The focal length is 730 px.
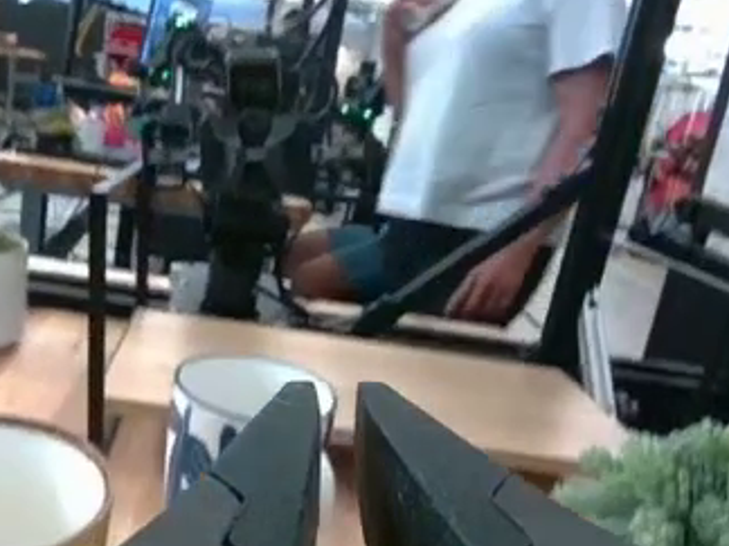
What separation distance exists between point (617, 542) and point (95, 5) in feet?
15.817

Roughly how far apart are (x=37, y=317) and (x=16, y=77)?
4.510 meters

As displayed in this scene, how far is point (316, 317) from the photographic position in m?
0.795

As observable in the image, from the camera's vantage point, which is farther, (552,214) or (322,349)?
(552,214)

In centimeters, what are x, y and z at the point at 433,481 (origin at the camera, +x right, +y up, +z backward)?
(0.7, -2.1, -7.4)

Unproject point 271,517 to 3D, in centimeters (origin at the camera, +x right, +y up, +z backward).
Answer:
(-0.9, -2.2, -6.5)

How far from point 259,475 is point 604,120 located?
745 millimetres

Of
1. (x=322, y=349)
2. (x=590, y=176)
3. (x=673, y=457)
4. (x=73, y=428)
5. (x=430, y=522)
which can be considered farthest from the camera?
(x=590, y=176)

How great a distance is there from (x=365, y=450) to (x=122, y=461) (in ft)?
1.407

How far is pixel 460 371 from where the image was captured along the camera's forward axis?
66.1 centimetres

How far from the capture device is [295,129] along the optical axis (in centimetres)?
57.0

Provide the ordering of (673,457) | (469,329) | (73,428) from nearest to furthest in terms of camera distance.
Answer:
(673,457)
(73,428)
(469,329)

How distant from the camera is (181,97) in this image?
1.984ft

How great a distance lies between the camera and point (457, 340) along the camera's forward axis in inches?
33.04

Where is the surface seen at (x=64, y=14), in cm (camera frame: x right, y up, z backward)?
(-189.7, 163.7, -442.7)

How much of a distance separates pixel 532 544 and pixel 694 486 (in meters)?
0.319

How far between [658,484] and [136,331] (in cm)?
41.7

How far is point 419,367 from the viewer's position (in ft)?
2.136

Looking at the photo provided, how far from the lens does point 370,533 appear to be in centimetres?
9.3

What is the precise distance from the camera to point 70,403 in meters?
0.538

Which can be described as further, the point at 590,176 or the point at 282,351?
the point at 590,176

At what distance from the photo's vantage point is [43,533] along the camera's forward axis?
9.07 inches

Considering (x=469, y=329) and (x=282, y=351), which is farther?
(x=469, y=329)
